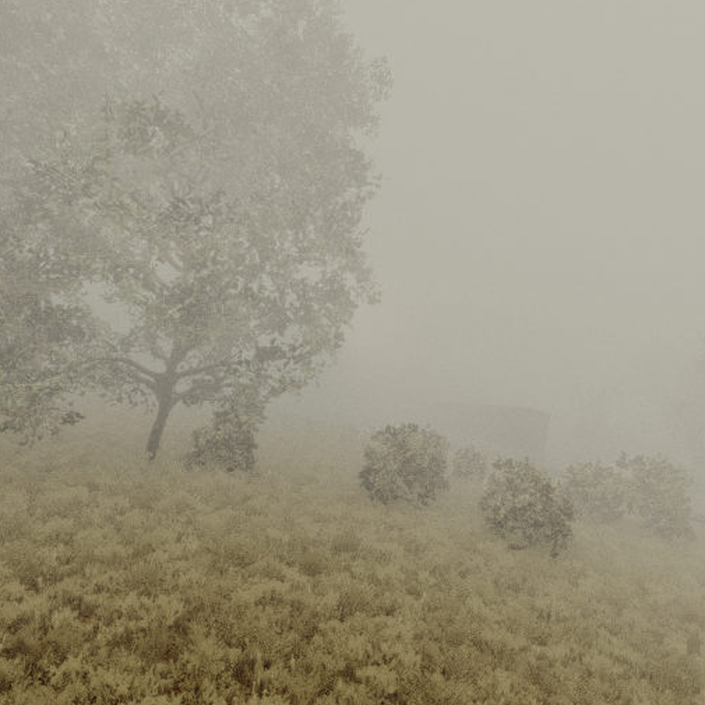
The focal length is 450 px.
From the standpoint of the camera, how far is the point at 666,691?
636 centimetres

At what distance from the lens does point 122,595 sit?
6.89 m

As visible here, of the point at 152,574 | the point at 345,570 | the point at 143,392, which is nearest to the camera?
the point at 152,574

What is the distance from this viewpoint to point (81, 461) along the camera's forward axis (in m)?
15.6

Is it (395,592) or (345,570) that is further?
(345,570)

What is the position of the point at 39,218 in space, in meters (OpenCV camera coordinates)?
(-9.03, -3.81, 13.68)

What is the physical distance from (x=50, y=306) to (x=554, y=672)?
15396 mm

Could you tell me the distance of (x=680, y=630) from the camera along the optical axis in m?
8.94

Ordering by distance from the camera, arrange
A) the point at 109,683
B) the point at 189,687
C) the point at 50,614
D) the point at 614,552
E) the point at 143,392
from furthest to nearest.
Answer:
the point at 143,392 > the point at 614,552 > the point at 50,614 > the point at 189,687 > the point at 109,683

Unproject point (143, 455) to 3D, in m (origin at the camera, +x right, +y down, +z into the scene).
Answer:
(-7.79, 3.94, 16.83)

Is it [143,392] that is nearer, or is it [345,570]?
[345,570]

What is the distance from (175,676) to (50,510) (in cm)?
689

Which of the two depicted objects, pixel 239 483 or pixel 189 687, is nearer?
pixel 189 687

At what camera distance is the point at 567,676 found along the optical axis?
21.2 feet

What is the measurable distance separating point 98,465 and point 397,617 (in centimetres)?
1083

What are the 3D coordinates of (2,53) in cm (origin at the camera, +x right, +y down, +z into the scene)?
(-939, -796, 1306)

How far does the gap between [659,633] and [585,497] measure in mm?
10779

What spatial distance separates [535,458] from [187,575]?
3048 centimetres

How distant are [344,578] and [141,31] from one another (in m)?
17.2

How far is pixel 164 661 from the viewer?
19.1 ft

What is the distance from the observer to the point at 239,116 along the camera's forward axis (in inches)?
554
